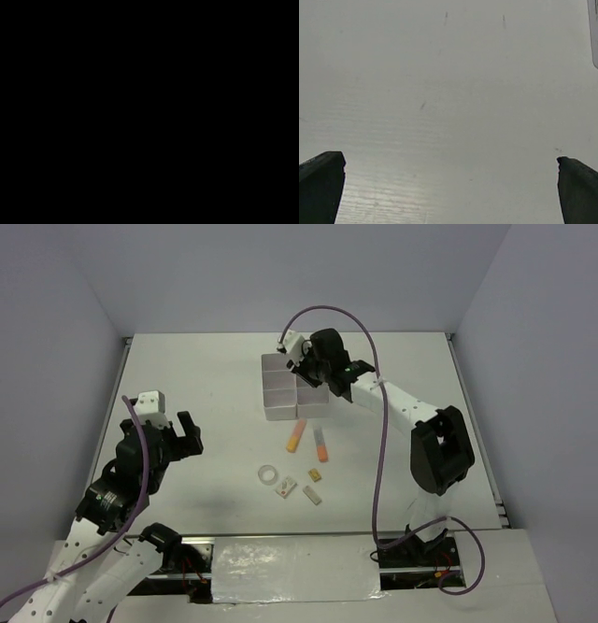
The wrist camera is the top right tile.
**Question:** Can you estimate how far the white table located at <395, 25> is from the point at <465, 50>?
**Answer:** 0.078 meters

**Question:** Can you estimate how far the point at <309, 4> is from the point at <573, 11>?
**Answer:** 0.288 meters

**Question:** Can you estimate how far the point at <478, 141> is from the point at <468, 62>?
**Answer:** 0.086 meters

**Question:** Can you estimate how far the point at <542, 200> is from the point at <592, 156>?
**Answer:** 0.071 meters

